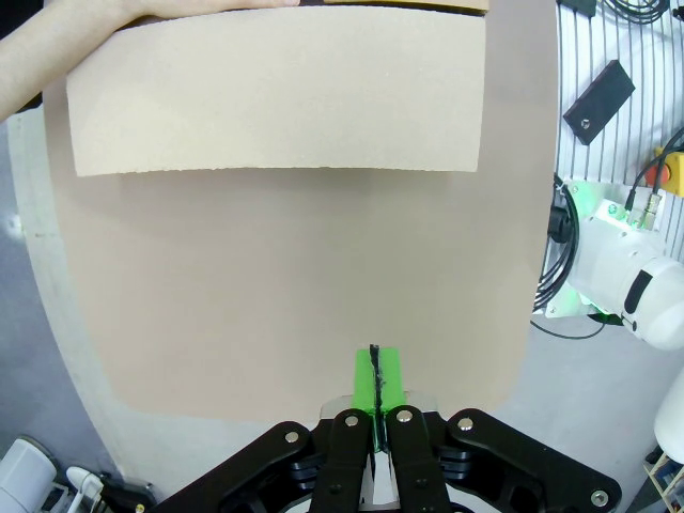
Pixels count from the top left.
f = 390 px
Estimate the extra distance from the camera to the surface at (29, 412) compared with the surface at (597, 286). Use cm. Roughly is fine. Leave out the unit. -> 130
How far would I have to move to get from the surface at (628, 192) to the surface at (597, 286) in a straight line, in cm? Roughly is fine. Leave out the unit. -> 19
Depth reading at the surface at (628, 192), in cm? Roughly is fine. Leave out the unit. -> 51
